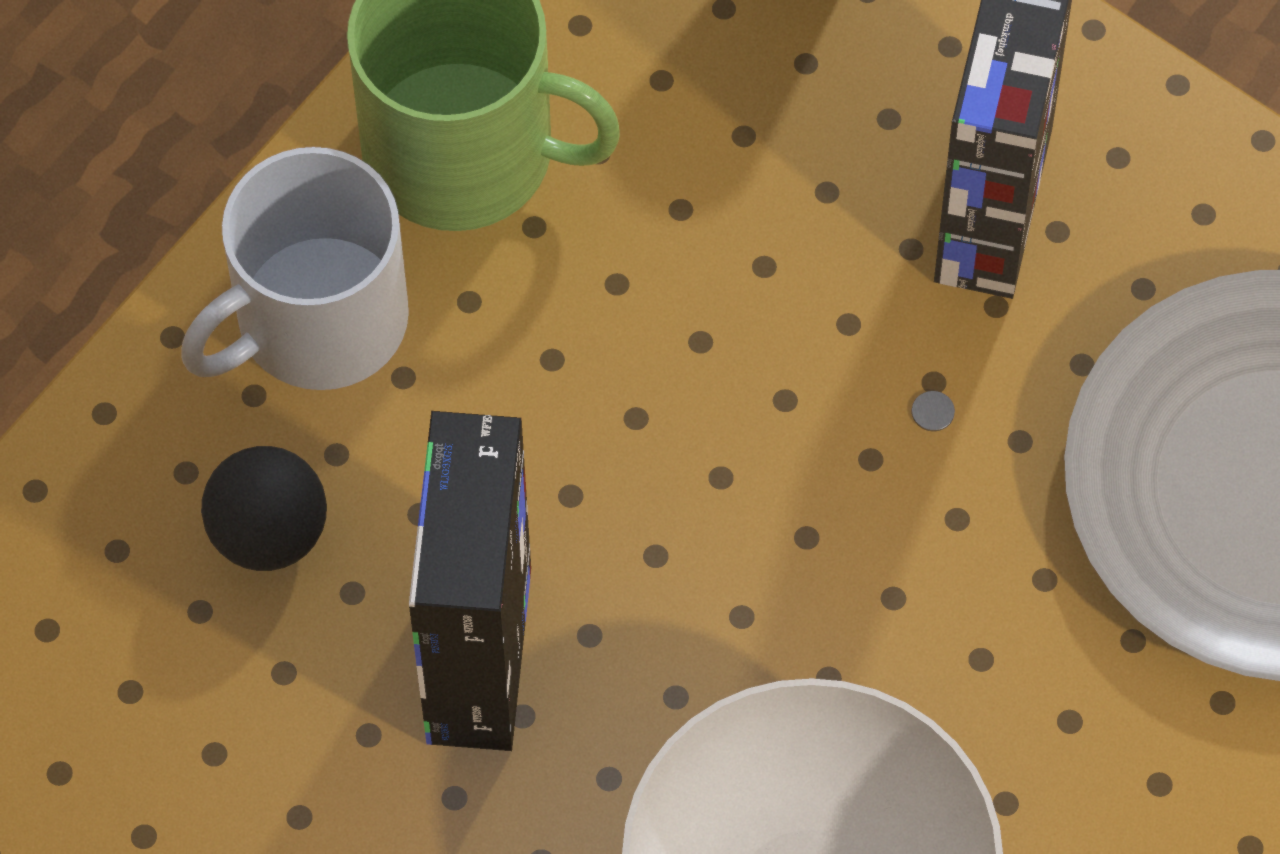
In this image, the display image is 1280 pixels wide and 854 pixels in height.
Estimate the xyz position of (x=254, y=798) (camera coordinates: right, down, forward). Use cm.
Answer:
(-17.2, 16.6, 219.8)

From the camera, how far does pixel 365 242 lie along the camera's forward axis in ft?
7.544

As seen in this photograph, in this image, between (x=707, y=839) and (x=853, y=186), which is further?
(x=853, y=186)

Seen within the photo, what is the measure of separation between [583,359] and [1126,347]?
251 millimetres

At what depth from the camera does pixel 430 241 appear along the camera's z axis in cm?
231.2

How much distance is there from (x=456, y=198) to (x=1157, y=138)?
0.336m

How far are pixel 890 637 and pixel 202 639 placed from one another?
0.312 meters

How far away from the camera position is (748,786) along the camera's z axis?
2.183m

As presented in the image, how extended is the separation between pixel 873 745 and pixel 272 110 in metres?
1.092

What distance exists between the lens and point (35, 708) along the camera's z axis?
221.6cm

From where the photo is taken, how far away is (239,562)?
2.215m

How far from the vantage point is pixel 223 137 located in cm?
314.6

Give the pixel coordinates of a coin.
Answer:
(933, 411)

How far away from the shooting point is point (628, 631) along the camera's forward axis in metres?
2.230

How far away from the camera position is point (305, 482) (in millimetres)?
2208

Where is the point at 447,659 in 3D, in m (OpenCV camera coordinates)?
(-0.083, 0.100, 2.110)
